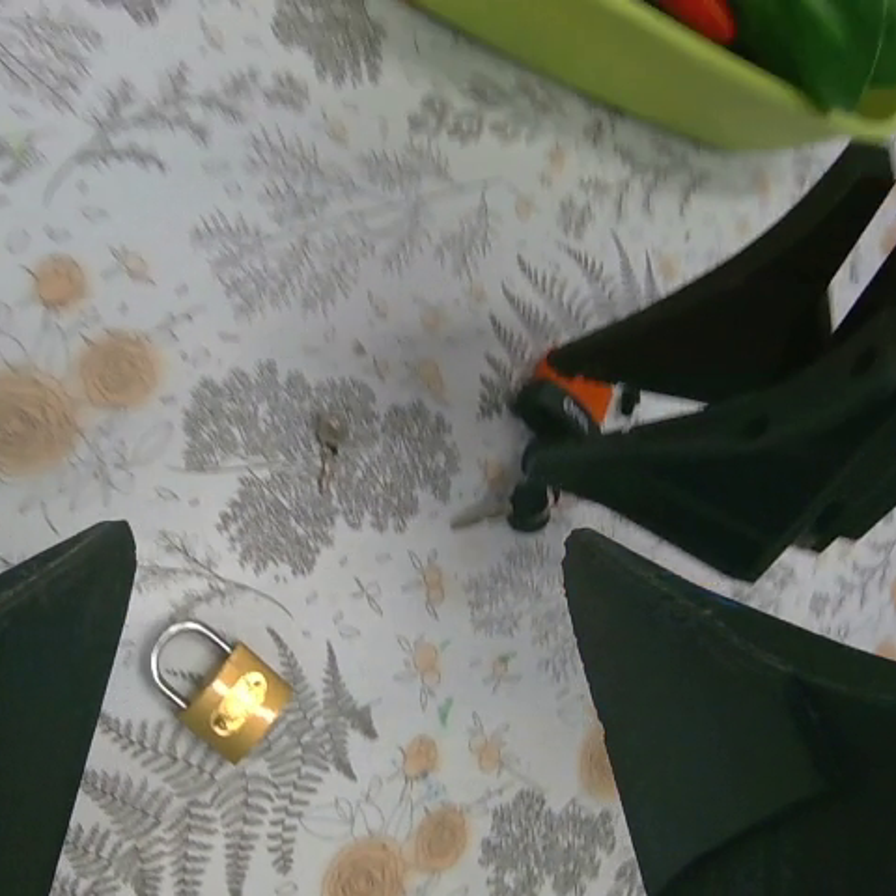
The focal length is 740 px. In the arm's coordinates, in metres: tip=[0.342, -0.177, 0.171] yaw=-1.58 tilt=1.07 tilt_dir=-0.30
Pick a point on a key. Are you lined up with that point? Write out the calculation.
Key: at (327, 430)
Spot straight below the gripper: (164, 542)
Offset right in the image ≈ 0.069 m
Offset up in the image ≈ 0.049 m
Image right, in the arm's axes = (cos(yaw), sin(yaw)) = (cos(-1.58), sin(-1.58)) = (-0.009, -1.000)
Image up, in the arm's axes = (-sin(yaw), cos(yaw)) = (1.000, -0.009)
Move = offset right × image right + offset up × image up = 0.069 × (-0.009, -1.000) + 0.049 × (1.000, -0.009) = (0.048, -0.069) m
Target = tip + move = (0.342, -0.177) + (0.048, -0.069) = (0.390, -0.246) m
Length of the move = √(0.048² + (-0.069)²) = 0.084 m
Lined up (within 0.02 m)? 0.084 ≥ 0.02, so no
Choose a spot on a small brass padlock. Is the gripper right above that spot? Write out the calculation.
Small brass padlock: at (238, 708)
Spot straight below the gripper: (164, 542)
Offset right in the image ≈ 0.028 m
Offset up in the image ≈ -0.063 m
Image right, in the arm's axes = (cos(yaw), sin(yaw)) = (cos(-1.58), sin(-1.58)) = (-0.009, -1.000)
Image up, in the arm's axes = (-sin(yaw), cos(yaw)) = (1.000, -0.009)
Move = offset right × image right + offset up × image up = 0.028 × (-0.009, -1.000) + (-0.063) × (1.000, -0.009) = (-0.063, -0.027) m
Target = tip + move = (0.342, -0.177) + (-0.063, -0.027) = (0.279, -0.204) m
Length of the move = √((-0.063)² + (-0.027)²) = 0.069 m
Lined up (within 0.02 m)? 0.069 ≥ 0.02, so no
